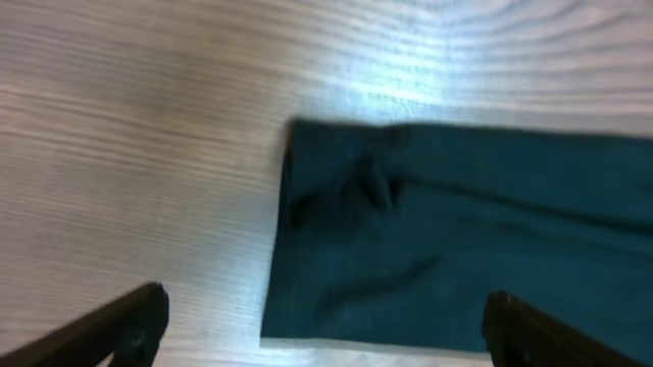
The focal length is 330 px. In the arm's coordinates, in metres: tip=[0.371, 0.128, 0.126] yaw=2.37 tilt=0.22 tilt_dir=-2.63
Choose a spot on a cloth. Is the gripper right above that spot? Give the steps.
Cloth: pixel (439, 214)
Spot straight below the gripper: (313, 187)
Gap right in the picture ~ 0.088 m
Gap up in the picture ~ -0.020 m
Picture right, in the arm's axes = (cos(yaw), sin(yaw)) = (cos(2.37), sin(2.37)) = (-0.717, 0.697)
Picture up, in the arm's axes = (-sin(yaw), cos(yaw)) = (-0.697, -0.717)
Move = gap right * picture right + gap up * picture up = 0.088 * (-0.717, 0.697) + (-0.020) * (-0.697, -0.717) = (-0.049, 0.076) m
New position = tip + move = (0.371, 0.128) + (-0.049, 0.076) = (0.322, 0.204) m
Length of the move = sqrt((-0.049)**2 + 0.076**2) = 0.090 m
Lined up (within 0.02 m)? 0.090 >= 0.02, so no
